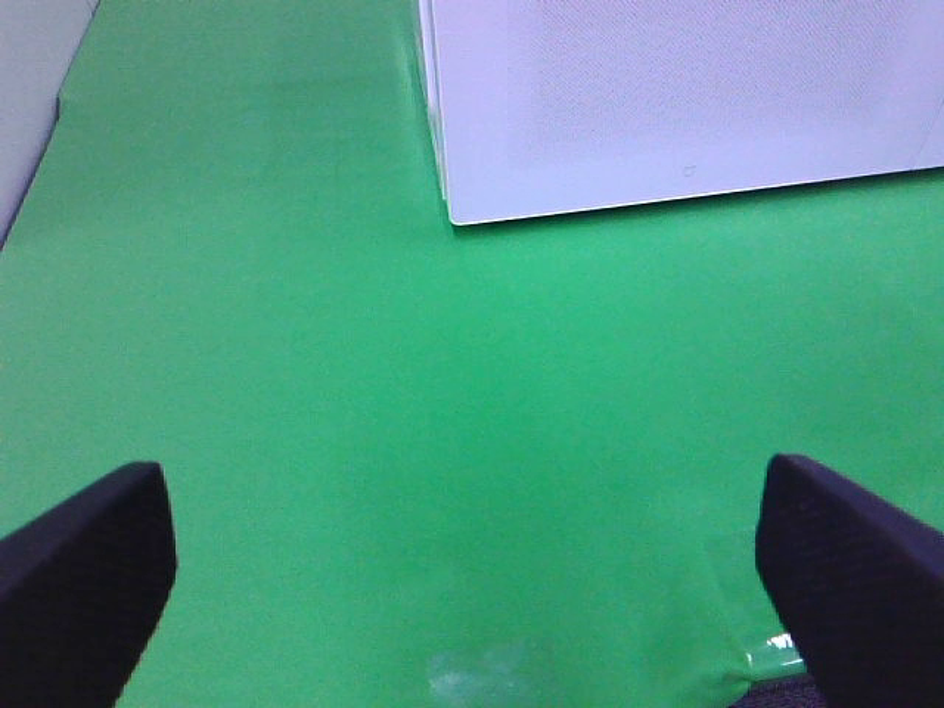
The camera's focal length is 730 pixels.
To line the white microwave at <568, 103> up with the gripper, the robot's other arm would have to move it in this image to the left.
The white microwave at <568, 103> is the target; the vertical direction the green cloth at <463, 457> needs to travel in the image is up.
